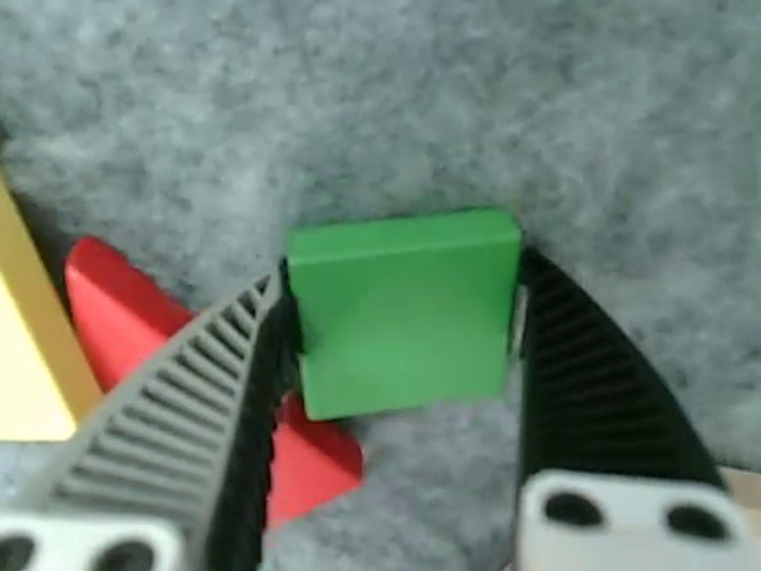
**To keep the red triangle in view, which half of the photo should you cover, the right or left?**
right

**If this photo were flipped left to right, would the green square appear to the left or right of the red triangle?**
left

